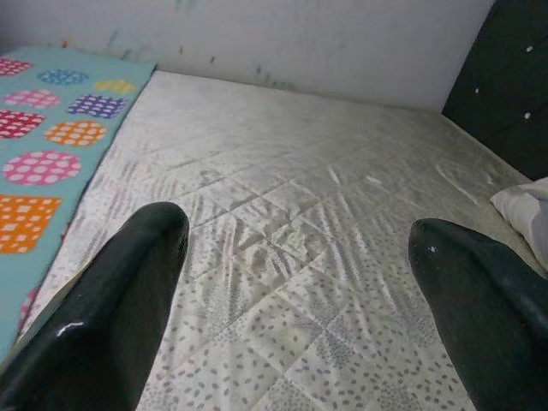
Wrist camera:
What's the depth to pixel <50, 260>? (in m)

0.489 metres

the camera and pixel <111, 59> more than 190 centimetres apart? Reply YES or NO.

NO

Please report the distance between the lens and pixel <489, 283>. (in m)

0.069 metres

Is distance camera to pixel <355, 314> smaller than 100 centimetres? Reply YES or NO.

YES

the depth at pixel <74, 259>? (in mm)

501 millimetres

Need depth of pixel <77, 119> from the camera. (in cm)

82.4 centimetres

